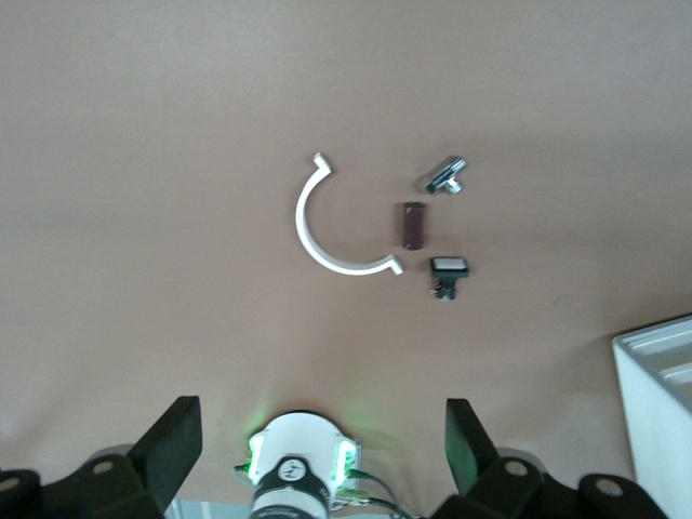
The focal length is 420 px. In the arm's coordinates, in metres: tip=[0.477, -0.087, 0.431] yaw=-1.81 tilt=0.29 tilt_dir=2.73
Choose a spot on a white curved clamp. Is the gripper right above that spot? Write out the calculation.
White curved clamp: pixel (351, 269)
Going straight down, the gripper lands at: (357, 192)
Offset right in the picture ≈ -0.008 m
Offset up in the picture ≈ -0.110 m
Picture right, in the arm's axes = (cos(yaw), sin(yaw)) = (cos(-1.81), sin(-1.81)) = (-0.237, -0.972)
Picture up, in the arm's axes = (-sin(yaw), cos(yaw)) = (0.972, -0.237)
Move = offset right * picture right + offset up * picture up = -0.008 * (-0.237, -0.972) + (-0.110) * (0.972, -0.237) = (-0.105, 0.034) m
Goal = tip + move = (0.477, -0.087) + (-0.105, 0.034) = (0.372, -0.053) m
Length of the move = sqrt((-0.105)^2 + 0.034^2) = 0.110 m
Lined up (within 0.02 m)? 0.110 >= 0.02, so no
